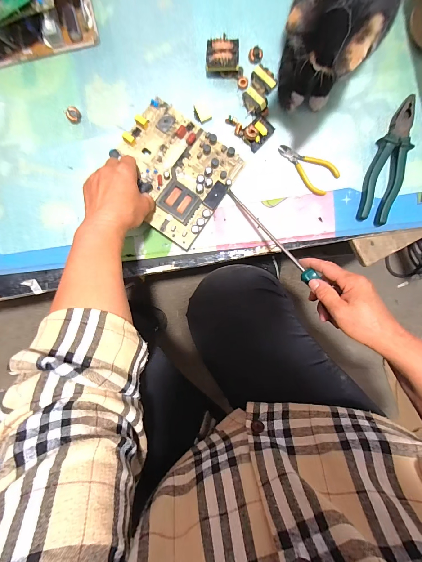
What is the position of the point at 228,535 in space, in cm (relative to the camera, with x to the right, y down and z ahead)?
(1.2, 17.9, 18.7)

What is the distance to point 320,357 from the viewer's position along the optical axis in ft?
1.083

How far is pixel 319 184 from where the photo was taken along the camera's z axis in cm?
44.4

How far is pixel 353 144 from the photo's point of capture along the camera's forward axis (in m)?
0.441

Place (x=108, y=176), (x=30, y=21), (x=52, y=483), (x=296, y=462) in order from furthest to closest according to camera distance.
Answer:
(x=30, y=21)
(x=108, y=176)
(x=296, y=462)
(x=52, y=483)

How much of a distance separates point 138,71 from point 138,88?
0.026 metres

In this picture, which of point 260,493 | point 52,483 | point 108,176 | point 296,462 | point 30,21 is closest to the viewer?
point 52,483

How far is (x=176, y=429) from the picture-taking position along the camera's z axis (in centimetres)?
36.5

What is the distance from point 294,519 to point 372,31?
1.362 ft

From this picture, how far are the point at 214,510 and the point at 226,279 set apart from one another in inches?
8.62

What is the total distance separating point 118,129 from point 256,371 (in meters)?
0.443

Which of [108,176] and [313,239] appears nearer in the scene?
[108,176]

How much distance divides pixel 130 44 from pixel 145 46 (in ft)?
0.080

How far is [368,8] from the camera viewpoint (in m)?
0.242

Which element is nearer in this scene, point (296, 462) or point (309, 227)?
point (296, 462)

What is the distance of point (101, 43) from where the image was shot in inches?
17.22

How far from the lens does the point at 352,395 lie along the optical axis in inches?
12.90

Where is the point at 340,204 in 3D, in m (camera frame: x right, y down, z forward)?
(0.218, -0.128, 0.447)

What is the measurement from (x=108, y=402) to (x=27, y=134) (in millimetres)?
476

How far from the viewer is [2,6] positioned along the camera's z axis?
1.212 feet

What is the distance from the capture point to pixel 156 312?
2.360 ft

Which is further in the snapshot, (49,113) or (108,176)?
(49,113)

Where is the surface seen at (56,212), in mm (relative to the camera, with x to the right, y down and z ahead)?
(-267, -118, 458)
